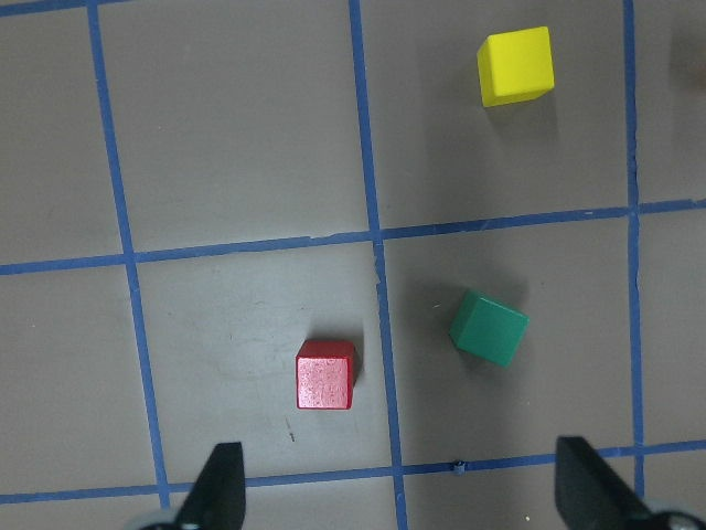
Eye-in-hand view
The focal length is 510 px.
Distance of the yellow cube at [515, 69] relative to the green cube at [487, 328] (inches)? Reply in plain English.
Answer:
distance from the green cube at [487, 328] to the yellow cube at [515, 69] is roughly 8.5 in
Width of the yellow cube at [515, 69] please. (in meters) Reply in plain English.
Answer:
The real width of the yellow cube at [515, 69] is roughly 0.060 m.
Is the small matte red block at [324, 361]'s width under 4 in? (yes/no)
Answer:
yes
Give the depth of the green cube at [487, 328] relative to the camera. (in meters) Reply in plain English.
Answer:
The green cube at [487, 328] appears at a camera distance of 0.442 m.
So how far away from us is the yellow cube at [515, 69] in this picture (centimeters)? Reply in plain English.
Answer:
The estimated depth of the yellow cube at [515, 69] from the camera is 41.7 cm.
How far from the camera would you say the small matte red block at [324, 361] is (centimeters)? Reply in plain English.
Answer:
From the viewpoint of this photo, the small matte red block at [324, 361] is 45.0 cm away.
